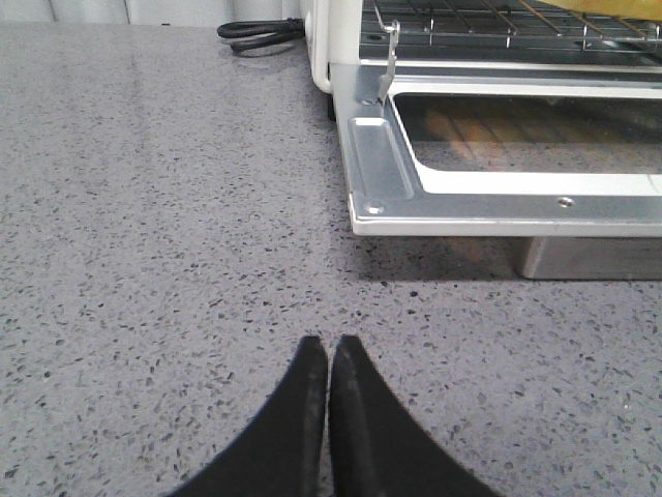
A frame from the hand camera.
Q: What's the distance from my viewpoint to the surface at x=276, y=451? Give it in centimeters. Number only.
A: 7.0
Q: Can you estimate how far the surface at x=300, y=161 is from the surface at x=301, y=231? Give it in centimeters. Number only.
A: 7.3
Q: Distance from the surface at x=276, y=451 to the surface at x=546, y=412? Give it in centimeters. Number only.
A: 12.3
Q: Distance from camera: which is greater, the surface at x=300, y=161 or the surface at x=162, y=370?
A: surface at x=300, y=161
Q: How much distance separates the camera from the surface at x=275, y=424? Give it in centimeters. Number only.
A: 7.7
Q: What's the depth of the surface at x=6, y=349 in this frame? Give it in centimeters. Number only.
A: 17.8
